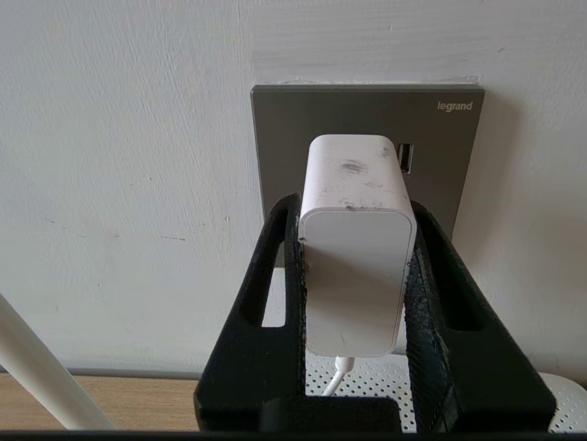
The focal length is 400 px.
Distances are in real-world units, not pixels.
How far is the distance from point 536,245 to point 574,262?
0.078 ft

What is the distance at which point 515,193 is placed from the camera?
0.165 metres

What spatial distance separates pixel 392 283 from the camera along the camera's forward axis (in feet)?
0.359

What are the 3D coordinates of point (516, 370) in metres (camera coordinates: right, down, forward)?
(0.039, 0.026, 0.066)

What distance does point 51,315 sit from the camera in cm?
24.1

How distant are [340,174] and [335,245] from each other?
0.021 meters

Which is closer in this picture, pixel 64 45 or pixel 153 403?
pixel 64 45

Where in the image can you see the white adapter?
[358,245]

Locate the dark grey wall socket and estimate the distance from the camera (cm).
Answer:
[351,111], 14.3 cm

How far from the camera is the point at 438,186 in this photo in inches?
6.24

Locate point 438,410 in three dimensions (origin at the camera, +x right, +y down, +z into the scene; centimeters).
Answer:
(2.7, 3.6, 7.2)

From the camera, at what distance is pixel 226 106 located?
0.513ft

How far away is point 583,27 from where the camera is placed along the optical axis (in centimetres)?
12.8

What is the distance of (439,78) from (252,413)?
5.04 inches

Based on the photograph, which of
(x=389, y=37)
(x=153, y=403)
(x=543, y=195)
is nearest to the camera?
(x=389, y=37)

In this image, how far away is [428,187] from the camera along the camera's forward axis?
159mm

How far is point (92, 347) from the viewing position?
256mm

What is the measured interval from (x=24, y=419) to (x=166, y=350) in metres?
0.088

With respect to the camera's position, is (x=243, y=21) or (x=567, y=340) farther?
(x=567, y=340)
